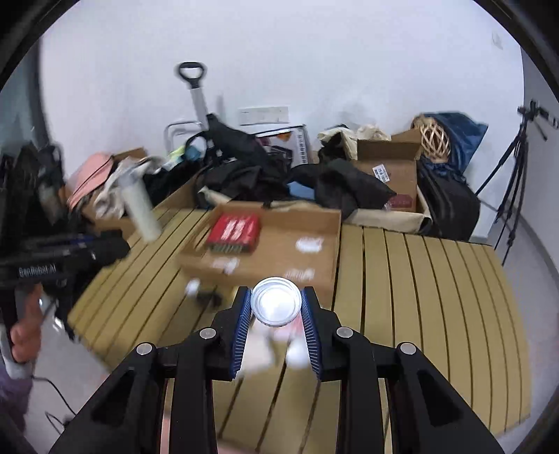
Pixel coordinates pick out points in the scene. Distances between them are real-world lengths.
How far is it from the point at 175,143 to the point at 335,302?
45.67 inches

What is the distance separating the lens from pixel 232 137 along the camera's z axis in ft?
2.514

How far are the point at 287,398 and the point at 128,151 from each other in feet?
5.135

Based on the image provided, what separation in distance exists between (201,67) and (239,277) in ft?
2.739

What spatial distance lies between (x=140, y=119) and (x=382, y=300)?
1460 millimetres

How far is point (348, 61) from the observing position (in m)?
0.626

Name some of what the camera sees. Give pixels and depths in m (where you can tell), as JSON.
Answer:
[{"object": "trolley handle", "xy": [193, 75]}, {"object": "white wall", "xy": [280, 52], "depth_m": 0.669}, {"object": "black tripod", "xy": [514, 196]}]

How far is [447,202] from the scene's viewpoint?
0.443 meters

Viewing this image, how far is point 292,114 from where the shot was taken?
2.783 ft

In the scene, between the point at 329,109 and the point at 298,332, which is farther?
the point at 329,109

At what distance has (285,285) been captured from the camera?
0.127 metres

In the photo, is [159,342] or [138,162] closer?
[159,342]

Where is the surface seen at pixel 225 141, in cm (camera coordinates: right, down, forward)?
(-19.6, -37.1, 76.8)

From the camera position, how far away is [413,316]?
1.041ft

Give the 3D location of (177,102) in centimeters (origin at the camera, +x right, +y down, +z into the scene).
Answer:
(-51.8, -71.2, 89.1)

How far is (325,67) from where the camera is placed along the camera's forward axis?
671mm

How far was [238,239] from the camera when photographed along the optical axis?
47.2 cm

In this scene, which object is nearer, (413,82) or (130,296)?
(130,296)
